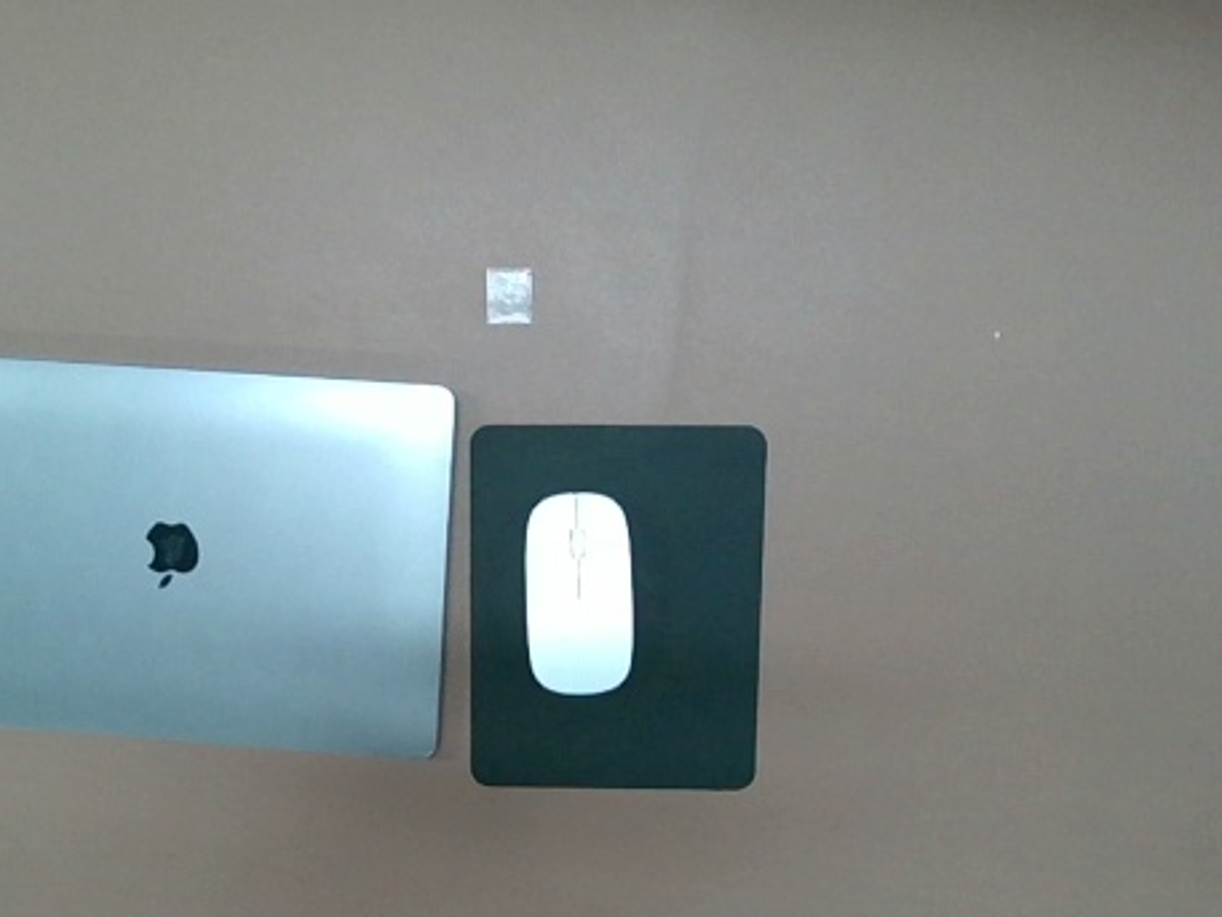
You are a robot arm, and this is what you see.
When it comes to actual width, the wider of the laptop at (167,552) and the mouse at (576,530) is the laptop.
Since the laptop at (167,552) won't move, the mouse at (576,530) must go to the left in the image to meet it.
The side of the image the small pale scrap at (504,284) must move toward to reach the laptop at (167,552) is the left.
Sliding the small pale scrap at (504,284) over to the mouse at (576,530) would move it in the image in this vertical direction: down.
